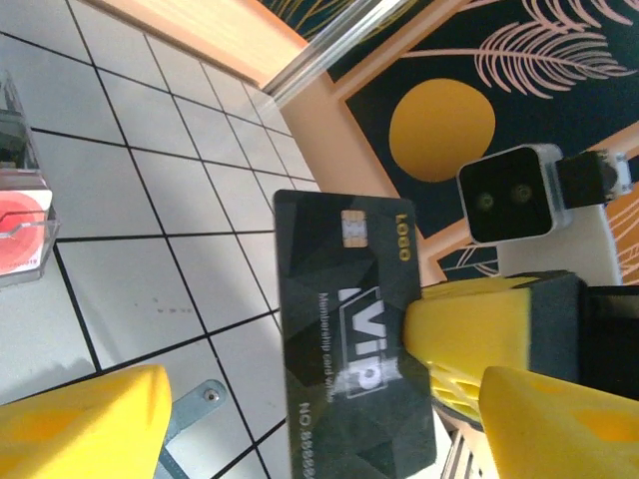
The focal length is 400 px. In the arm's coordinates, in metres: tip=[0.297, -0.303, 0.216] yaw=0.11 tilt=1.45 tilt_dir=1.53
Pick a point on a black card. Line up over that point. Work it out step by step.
Black card: at (357, 394)
Spot straight below the gripper: (282, 404)
Gap right in the picture ≈ 0.021 m
Gap up in the picture ≈ 0.010 m
Picture right, in the arm's axes = (cos(yaw), sin(yaw)) = (cos(0.11), sin(0.11)) = (0.994, 0.110)
Picture up, in the arm's axes = (-sin(yaw), cos(yaw)) = (-0.110, 0.994)
Move = gap right * picture right + gap up * picture up = 0.021 * (0.994, 0.110) + 0.010 * (-0.110, 0.994) = (0.020, 0.012) m
Goal = tip + move = (0.297, -0.303) + (0.020, 0.012) = (0.317, -0.291) m
Distance to move = sqrt(0.020^2 + 0.012^2) = 0.023 m
Lined up before the move (within 0.02 m)? 0.023 >= 0.02, so no
